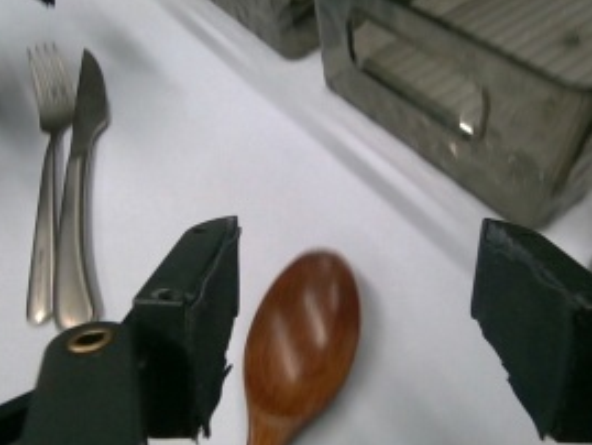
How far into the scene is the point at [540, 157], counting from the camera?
17cm
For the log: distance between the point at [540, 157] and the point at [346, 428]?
12cm
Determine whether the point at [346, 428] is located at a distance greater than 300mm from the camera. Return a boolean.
false
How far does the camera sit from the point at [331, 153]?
25cm
